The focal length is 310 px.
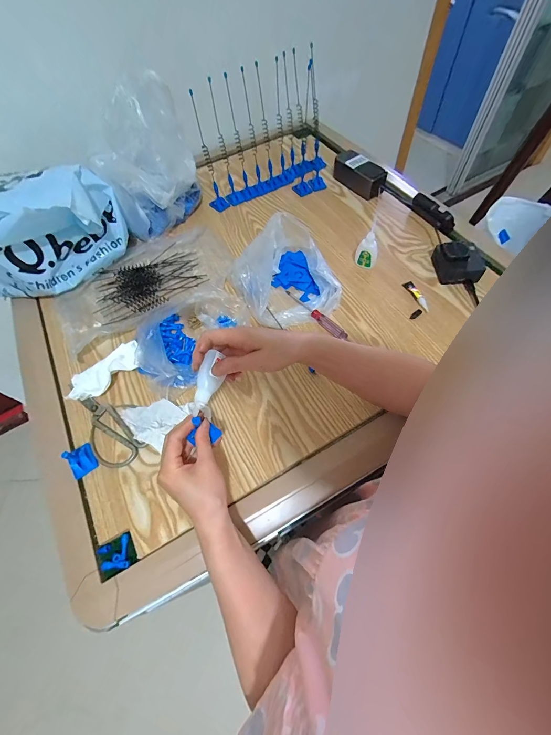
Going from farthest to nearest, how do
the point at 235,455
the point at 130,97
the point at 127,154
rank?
the point at 127,154 > the point at 130,97 > the point at 235,455

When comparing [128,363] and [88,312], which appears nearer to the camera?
[128,363]

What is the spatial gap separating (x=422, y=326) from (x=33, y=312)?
2.558 ft

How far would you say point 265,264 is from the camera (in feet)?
1.854

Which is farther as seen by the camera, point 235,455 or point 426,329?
point 426,329

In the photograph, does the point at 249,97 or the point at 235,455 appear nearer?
the point at 235,455

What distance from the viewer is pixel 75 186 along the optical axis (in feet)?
1.682

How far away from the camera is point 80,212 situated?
518 millimetres

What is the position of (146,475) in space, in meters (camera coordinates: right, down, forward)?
(-0.191, 0.160, 0.460)

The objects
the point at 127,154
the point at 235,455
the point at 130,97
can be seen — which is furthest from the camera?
the point at 127,154

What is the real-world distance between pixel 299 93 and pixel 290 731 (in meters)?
0.975

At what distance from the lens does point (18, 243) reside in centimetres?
54.6

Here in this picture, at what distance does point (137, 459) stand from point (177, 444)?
0.166 meters

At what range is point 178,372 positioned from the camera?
1.698ft

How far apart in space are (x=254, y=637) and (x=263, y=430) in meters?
0.241

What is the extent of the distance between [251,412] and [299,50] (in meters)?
0.732

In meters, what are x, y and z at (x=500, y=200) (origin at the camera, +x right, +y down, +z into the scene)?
(0.558, -0.412, 0.769)

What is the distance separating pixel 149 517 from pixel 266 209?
0.683 metres

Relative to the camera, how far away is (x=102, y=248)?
0.628m

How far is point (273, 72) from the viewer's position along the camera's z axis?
628 mm

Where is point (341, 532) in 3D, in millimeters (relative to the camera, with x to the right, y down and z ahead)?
(69, 174, 327)

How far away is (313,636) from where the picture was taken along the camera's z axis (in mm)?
258

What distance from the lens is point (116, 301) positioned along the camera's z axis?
62.1 centimetres
